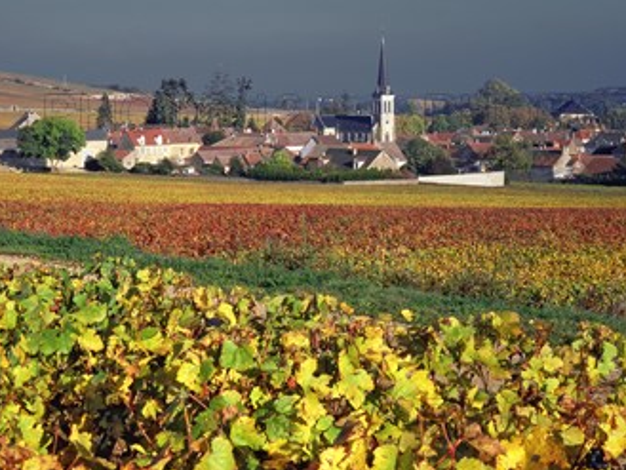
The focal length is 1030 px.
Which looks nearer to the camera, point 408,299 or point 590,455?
point 590,455

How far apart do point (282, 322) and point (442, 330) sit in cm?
110

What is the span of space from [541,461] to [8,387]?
260cm

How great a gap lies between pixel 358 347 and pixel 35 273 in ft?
12.6

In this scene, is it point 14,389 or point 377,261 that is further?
point 377,261

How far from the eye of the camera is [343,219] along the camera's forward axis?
1310 inches

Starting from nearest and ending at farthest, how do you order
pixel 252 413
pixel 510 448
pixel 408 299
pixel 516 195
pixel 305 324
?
pixel 510 448 → pixel 252 413 → pixel 305 324 → pixel 408 299 → pixel 516 195

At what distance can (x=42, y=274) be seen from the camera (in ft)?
26.7

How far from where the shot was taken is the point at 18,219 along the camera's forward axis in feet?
102

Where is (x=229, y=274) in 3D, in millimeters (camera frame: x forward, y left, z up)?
(19903, 1627, -774)

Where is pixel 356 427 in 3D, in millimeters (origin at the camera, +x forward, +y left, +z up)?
(3681, -151, -674)

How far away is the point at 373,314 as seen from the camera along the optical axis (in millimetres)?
15024

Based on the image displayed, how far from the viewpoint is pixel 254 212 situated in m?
34.2

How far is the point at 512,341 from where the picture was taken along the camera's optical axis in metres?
6.16

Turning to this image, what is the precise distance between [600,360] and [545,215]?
30277mm

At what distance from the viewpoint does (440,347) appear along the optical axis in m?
5.68

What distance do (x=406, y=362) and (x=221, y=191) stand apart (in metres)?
53.0

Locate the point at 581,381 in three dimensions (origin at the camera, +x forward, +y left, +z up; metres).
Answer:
(5.54, -1.39, -0.76)

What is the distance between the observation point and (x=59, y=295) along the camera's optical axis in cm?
735

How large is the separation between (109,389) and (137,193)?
48.6 m

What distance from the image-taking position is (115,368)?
17.5ft

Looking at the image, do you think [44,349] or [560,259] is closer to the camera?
[44,349]

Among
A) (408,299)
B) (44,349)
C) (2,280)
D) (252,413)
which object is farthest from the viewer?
(408,299)
